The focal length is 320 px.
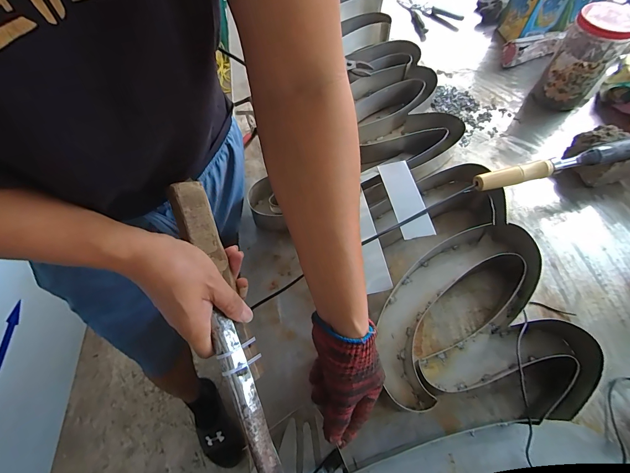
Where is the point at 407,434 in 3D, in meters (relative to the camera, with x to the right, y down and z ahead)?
(0.117, 0.250, 0.411)

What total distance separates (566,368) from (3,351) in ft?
4.427

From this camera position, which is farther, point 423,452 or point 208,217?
point 423,452

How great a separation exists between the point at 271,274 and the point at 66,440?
1.090 metres

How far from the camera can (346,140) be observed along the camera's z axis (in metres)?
0.287

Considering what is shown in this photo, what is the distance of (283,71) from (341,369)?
0.280 m

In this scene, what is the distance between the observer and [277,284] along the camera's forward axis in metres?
0.514

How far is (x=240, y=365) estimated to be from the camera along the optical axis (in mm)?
332

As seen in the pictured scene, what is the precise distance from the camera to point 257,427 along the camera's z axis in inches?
12.85

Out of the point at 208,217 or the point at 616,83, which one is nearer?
the point at 208,217

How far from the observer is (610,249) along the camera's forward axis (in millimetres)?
543

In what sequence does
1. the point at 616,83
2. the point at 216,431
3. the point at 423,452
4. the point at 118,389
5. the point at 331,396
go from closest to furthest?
the point at 331,396, the point at 423,452, the point at 616,83, the point at 216,431, the point at 118,389

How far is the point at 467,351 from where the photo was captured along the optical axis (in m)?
0.459

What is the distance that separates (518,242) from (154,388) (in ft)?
3.944

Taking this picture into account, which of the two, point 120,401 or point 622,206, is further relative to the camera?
point 120,401

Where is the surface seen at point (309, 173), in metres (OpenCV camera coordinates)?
(-0.005, -0.057, 0.293)

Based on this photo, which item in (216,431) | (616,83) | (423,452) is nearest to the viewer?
(423,452)

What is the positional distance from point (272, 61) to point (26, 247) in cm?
24.7

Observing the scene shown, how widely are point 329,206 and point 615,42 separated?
2.248 feet

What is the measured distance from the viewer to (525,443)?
1.307 ft

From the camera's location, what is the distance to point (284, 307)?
1.627ft

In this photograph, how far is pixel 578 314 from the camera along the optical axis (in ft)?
1.587

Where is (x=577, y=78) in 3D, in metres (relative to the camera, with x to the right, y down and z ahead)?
(0.521, -0.312, 0.644)
